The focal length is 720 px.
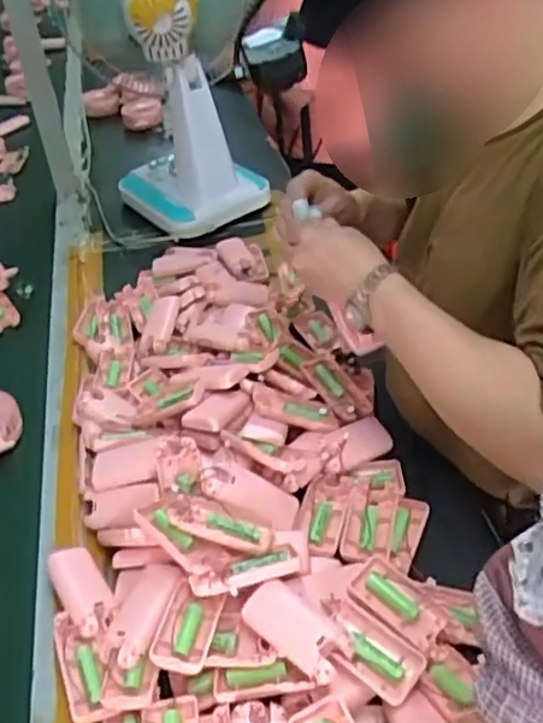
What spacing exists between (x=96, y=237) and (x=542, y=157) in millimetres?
826

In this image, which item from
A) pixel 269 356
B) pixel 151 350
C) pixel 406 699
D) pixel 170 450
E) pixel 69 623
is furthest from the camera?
pixel 151 350

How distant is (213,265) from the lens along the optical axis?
107.9cm

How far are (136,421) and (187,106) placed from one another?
564 mm

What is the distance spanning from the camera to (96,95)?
171.0 cm

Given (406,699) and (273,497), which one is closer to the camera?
(406,699)

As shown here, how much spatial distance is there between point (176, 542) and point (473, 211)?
0.41 m

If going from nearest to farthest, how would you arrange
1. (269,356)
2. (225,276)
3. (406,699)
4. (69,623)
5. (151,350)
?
(406,699) < (69,623) < (269,356) < (151,350) < (225,276)

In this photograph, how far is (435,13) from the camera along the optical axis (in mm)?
572

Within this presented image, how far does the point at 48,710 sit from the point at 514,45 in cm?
71.1

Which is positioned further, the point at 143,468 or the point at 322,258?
the point at 143,468

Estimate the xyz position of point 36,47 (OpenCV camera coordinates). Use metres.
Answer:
(-0.458, -0.612, 1.343)

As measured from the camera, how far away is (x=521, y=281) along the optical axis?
1.920ft

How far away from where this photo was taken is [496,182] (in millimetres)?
635

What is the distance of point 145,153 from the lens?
4.954 feet

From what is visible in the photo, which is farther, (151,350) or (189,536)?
(151,350)

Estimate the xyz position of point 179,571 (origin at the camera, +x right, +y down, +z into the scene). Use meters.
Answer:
(-0.084, 0.191, 0.666)

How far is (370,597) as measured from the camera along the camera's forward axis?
0.63 m

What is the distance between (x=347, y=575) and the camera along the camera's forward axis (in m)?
0.66

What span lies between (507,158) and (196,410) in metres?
0.39

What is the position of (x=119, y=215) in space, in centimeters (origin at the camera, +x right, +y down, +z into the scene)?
(-27.9, -26.9, 129.3)

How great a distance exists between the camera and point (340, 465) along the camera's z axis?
29.88 inches

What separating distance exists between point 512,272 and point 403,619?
31.2 centimetres
